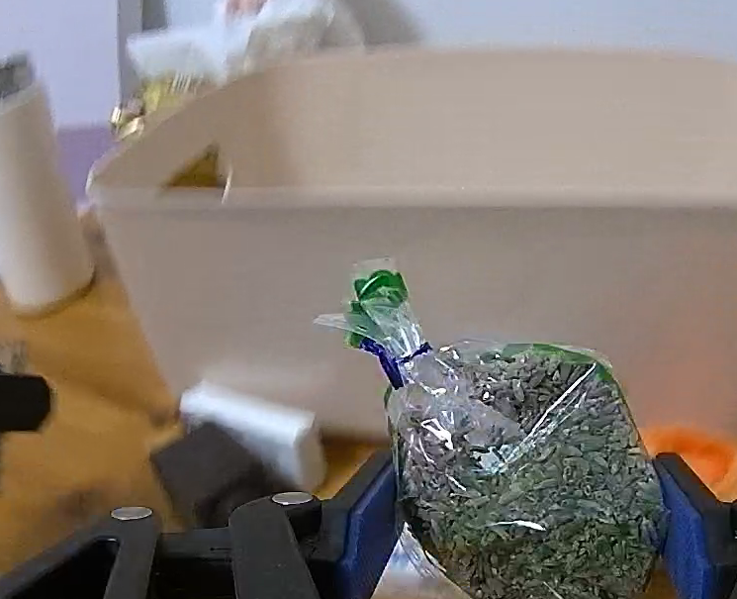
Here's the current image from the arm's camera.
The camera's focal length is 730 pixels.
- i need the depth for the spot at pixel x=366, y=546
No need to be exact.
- 0.10 meters
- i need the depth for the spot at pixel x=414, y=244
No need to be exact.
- 0.23 meters
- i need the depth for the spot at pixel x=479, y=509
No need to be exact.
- 0.12 meters
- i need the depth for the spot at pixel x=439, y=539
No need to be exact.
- 0.12 meters
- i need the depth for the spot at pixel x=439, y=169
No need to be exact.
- 0.43 meters
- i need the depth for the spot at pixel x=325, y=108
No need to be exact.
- 0.43 meters
